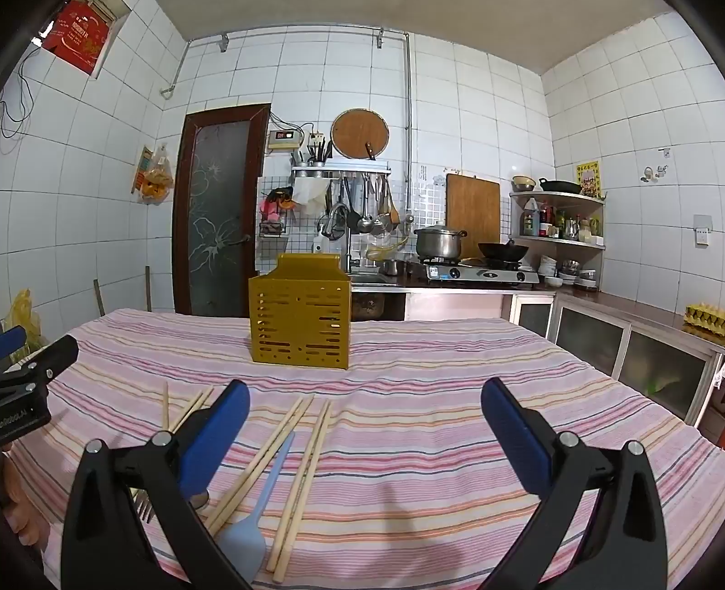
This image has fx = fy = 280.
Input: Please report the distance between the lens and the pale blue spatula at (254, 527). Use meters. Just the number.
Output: 0.131
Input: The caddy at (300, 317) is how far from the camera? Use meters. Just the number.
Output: 0.398
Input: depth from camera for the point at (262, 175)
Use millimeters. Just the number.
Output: 1573
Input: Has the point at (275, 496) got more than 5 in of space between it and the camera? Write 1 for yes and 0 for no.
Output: 1
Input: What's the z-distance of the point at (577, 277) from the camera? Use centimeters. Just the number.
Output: 156.2
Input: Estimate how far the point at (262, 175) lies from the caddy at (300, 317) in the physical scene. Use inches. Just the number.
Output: 59.5
